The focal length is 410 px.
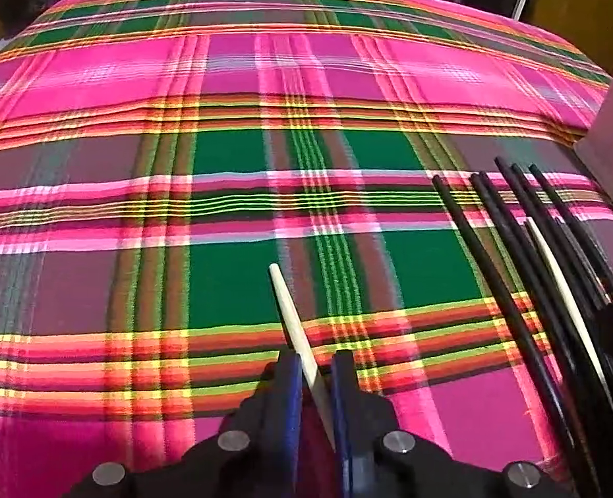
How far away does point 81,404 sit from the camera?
11.0cm

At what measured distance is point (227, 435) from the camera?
8.0 cm

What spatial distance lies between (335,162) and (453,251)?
71mm

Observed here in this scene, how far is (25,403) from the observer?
105 millimetres

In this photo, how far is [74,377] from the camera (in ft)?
0.377

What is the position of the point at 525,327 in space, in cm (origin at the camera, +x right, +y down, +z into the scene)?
(8.8, 3.1, 14.3)

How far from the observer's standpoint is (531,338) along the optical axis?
0.140m

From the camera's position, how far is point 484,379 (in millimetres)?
132

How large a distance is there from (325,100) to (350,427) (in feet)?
0.642

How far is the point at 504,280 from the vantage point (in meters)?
0.163

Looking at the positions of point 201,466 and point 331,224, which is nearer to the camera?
point 201,466

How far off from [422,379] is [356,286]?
4.2 centimetres

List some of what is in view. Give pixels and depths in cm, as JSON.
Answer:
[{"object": "lone pale chopstick", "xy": [287, 307], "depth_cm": 14.2}]

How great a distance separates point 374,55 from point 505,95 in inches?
4.28

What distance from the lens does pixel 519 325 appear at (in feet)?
0.475

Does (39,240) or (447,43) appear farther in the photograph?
(447,43)

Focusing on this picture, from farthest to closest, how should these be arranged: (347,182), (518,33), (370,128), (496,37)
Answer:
(518,33) > (496,37) > (370,128) > (347,182)

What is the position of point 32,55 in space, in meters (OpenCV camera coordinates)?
(-0.229, -0.162, 0.252)
